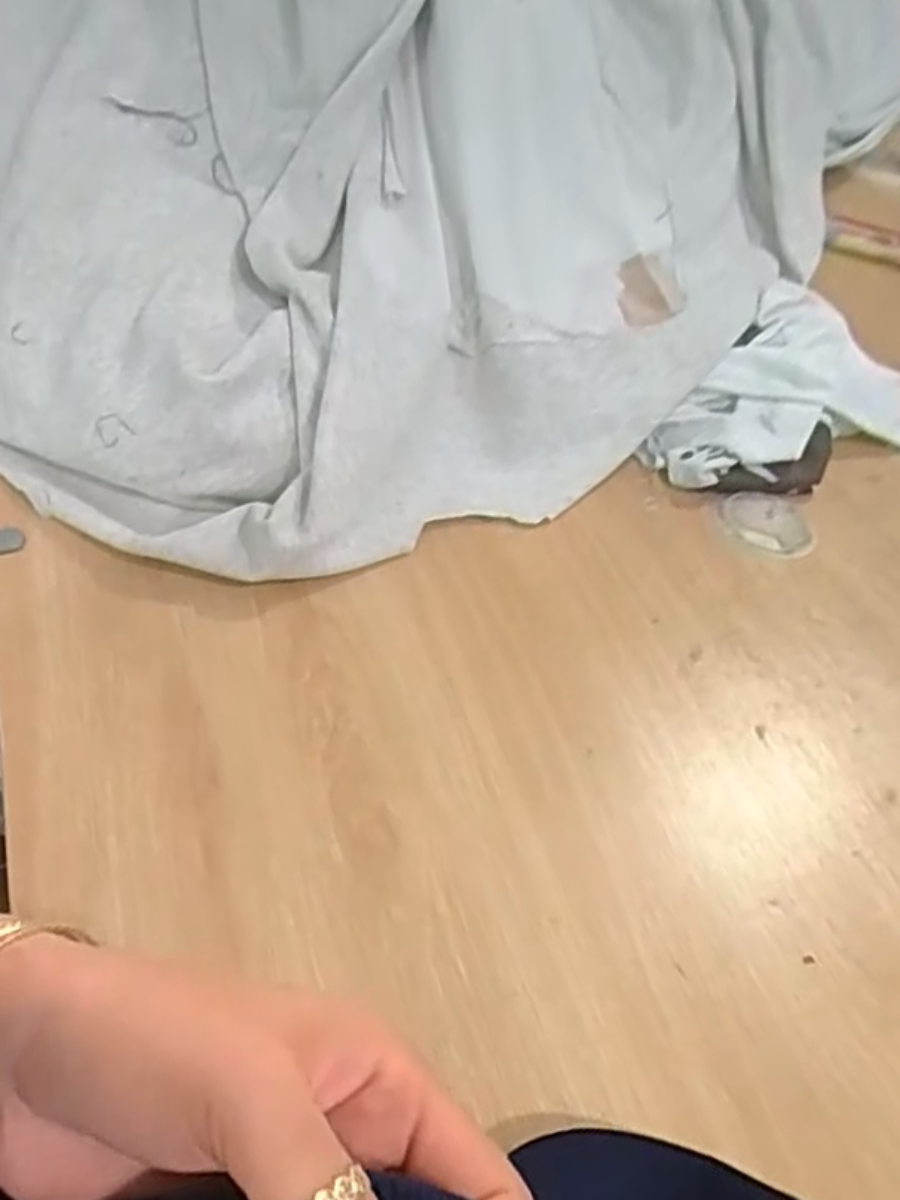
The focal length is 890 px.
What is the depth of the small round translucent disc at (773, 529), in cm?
59.6
